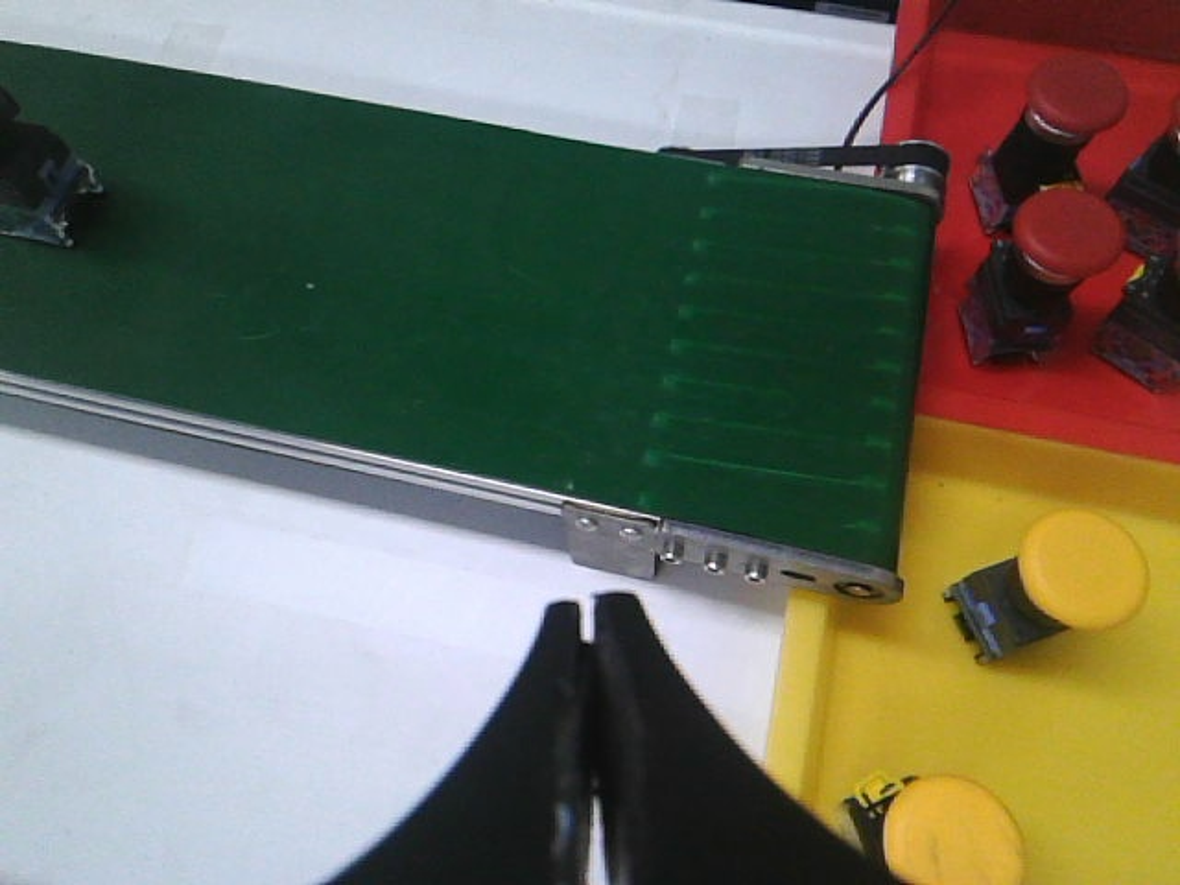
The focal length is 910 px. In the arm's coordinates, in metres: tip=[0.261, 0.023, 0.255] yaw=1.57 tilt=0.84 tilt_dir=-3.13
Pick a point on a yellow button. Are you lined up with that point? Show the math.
Yellow button: at (1083, 570)
Where the gripper would land if lowered vertically: (619, 817)
Gap right in the picture ~ 0.144 m
Gap up in the picture ~ 0.062 m
Picture right, in the arm's axes = (cos(yaw), sin(yaw)) = (cos(1.57), sin(1.57)) = (0.001, 1.000)
Picture up, in the arm's axes = (-sin(yaw), cos(yaw)) = (-1.000, 0.001)
Move = gap right * picture right + gap up * picture up = 0.144 * (0.001, 1.000) + 0.062 * (-1.000, 0.001) = (-0.062, 0.144) m
Target = tip + move = (0.261, 0.023) + (-0.062, 0.144) = (0.199, 0.167) m
Length of the move = sqrt((-0.062)**2 + 0.144**2) = 0.157 m
Lined up (within 0.02 m)? 0.157 >= 0.02, so no
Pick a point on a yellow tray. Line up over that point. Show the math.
Yellow tray: at (1066, 727)
Where the gripper would land if lowered vertically: (619, 817)
Gap right in the picture ~ 0.164 m
Gap up in the picture ~ 0.028 m
Picture right, in the arm's axes = (cos(yaw), sin(yaw)) = (cos(1.57), sin(1.57)) = (0.001, 1.000)
Picture up, in the arm's axes = (-sin(yaw), cos(yaw)) = (-1.000, 0.001)
Move = gap right * picture right + gap up * picture up = 0.164 * (0.001, 1.000) + 0.028 * (-1.000, 0.001) = (-0.028, 0.164) m
Target = tip + move = (0.261, 0.023) + (-0.028, 0.164) = (0.233, 0.187) m
Length of the move = sqrt((-0.028)**2 + 0.164**2) = 0.166 m
Lined up already (within 0.02 m)? 0.166 >= 0.02, so no
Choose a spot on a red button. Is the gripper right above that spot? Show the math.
Red button: at (1072, 235)
Where the gripper would land if lowered vertically: (619, 817)
Gap right in the picture ~ 0.168 m
Gap up in the picture ~ 0.184 m
Picture right, in the arm's axes = (cos(yaw), sin(yaw)) = (cos(1.57), sin(1.57)) = (0.001, 1.000)
Picture up, in the arm's axes = (-sin(yaw), cos(yaw)) = (-1.000, 0.001)
Move = gap right * picture right + gap up * picture up = 0.168 * (0.001, 1.000) + 0.184 * (-1.000, 0.001) = (-0.184, 0.168) m
Target = tip + move = (0.261, 0.023) + (-0.184, 0.168) = (0.077, 0.191) m
Length of the move = sqrt((-0.184)**2 + 0.168**2) = 0.249 m
Lined up (within 0.02 m)? 0.249 >= 0.02, so no
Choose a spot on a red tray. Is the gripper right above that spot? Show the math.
Red tray: at (961, 100)
Where the gripper would land if lowered vertically: (619, 817)
Gap right in the picture ~ 0.179 m
Gap up in the picture ~ 0.325 m
Picture right, in the arm's axes = (cos(yaw), sin(yaw)) = (cos(1.57), sin(1.57)) = (0.001, 1.000)
Picture up, in the arm's axes = (-sin(yaw), cos(yaw)) = (-1.000, 0.001)
Move = gap right * picture right + gap up * picture up = 0.179 * (0.001, 1.000) + 0.325 * (-1.000, 0.001) = (-0.325, 0.179) m
Target = tip + move = (0.261, 0.023) + (-0.325, 0.179) = (-0.064, 0.202) m
Length of the move = sqrt((-0.325)**2 + 0.179**2) = 0.371 m
Lined up (within 0.02 m)? 0.371 >= 0.02, so no
